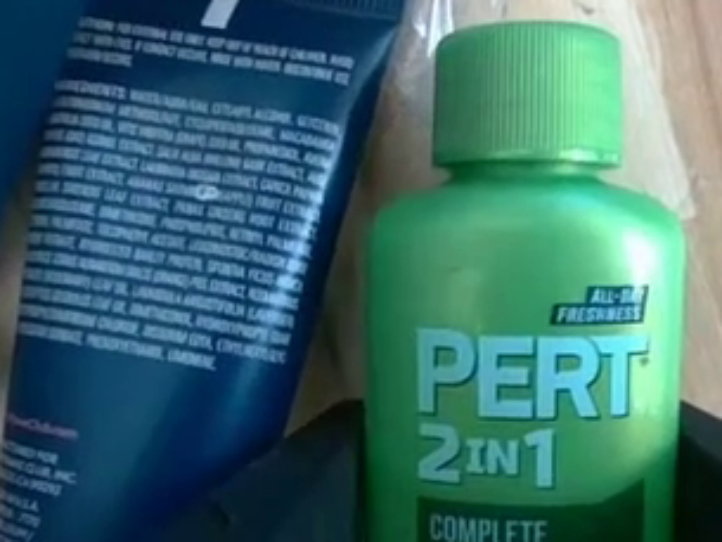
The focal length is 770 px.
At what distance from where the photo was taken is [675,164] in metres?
0.097

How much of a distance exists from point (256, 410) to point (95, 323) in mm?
20

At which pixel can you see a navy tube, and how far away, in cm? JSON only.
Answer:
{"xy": [185, 223], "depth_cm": 8.7}

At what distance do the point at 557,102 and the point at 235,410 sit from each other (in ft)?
0.157

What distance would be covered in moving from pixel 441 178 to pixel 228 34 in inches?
1.22

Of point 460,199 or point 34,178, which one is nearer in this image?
point 460,199

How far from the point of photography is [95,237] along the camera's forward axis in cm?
8.8

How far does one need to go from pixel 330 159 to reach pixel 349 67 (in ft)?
0.039

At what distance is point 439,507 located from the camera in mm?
82

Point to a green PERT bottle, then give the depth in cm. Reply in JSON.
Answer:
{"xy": [521, 344], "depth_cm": 7.8}

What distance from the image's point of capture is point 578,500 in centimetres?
7.8

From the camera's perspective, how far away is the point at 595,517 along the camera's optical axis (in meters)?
0.079

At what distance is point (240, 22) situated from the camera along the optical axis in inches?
3.69

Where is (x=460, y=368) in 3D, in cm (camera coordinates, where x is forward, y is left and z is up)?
(8.0, -1.1, -1.0)

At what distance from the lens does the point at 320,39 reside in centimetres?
9.3

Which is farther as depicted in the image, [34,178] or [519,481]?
[34,178]

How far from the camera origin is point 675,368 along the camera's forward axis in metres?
0.084

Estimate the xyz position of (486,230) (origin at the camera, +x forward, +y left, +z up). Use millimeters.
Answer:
(79, -13, 4)
